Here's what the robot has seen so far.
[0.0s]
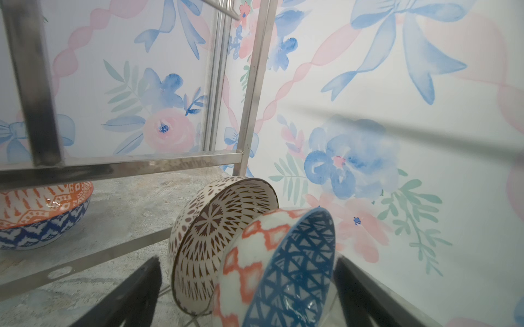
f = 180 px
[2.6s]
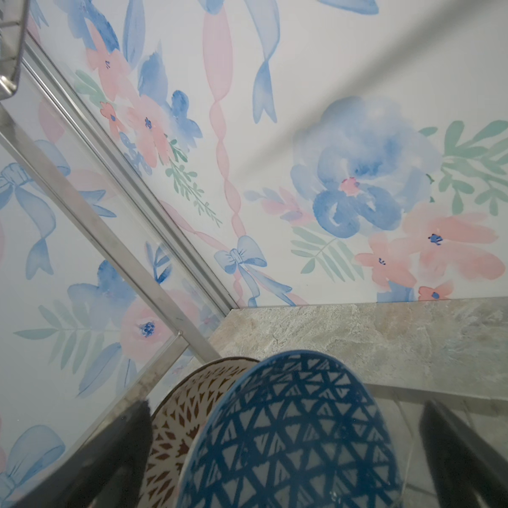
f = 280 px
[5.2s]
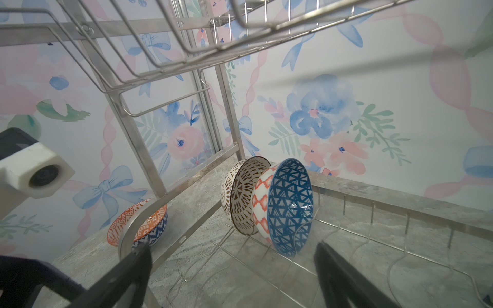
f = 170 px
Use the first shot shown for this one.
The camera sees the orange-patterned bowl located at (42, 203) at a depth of 0.258 m.
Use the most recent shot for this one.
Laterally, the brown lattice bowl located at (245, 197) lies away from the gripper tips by 0.020 m to the right.
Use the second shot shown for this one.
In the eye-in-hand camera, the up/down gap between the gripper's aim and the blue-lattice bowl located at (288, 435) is 0.074 m down.
